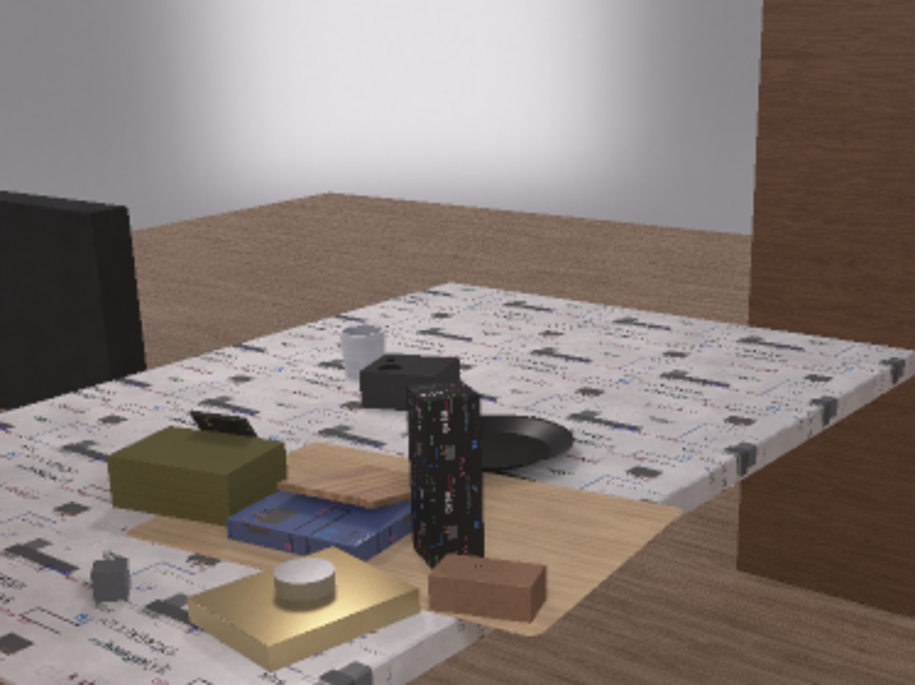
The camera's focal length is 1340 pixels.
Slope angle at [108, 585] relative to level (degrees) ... 89°
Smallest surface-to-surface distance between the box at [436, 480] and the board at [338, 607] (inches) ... 2.1 in
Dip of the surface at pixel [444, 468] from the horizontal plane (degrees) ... 90°
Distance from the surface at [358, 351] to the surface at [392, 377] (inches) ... 5.2 in
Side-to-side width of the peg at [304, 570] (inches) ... 1.8 in
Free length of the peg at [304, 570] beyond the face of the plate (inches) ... 0.6 in
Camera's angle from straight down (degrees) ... 75°
